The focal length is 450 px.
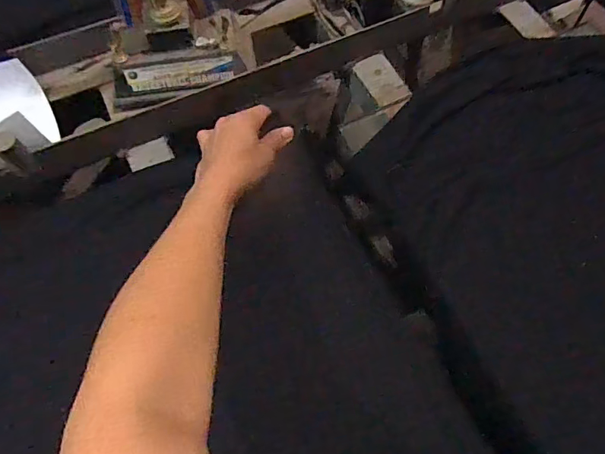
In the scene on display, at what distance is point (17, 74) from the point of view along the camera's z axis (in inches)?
22.78

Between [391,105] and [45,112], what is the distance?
1.423 feet

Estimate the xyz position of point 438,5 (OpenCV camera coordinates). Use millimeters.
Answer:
(188, -303, 586)

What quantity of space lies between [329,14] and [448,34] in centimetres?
17.4

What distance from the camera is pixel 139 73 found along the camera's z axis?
1.822 feet

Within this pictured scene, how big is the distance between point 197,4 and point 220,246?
0.315 m

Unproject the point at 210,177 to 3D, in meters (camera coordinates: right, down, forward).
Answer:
(-0.086, -0.048, 0.443)

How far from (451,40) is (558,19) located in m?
0.150

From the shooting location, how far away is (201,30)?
558mm

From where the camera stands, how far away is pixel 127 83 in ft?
1.837

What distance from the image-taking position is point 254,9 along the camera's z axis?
2.118ft

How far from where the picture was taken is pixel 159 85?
0.565 metres

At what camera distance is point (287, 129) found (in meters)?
0.526

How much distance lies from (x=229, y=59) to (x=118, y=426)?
0.430 metres

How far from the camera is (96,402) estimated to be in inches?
10.73

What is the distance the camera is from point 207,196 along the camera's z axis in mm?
427

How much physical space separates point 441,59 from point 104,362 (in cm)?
57.5

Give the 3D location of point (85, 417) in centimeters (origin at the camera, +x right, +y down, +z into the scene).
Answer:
(-12.1, 10.8, 27.0)
